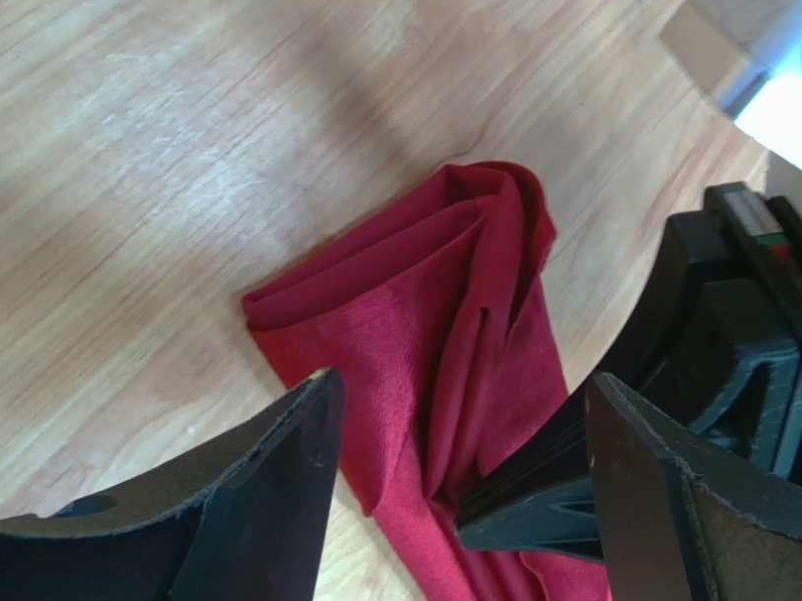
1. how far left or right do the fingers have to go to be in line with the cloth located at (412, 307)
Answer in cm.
left: 1.7 cm
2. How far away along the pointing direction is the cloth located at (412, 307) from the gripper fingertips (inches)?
approximately 1.8 in
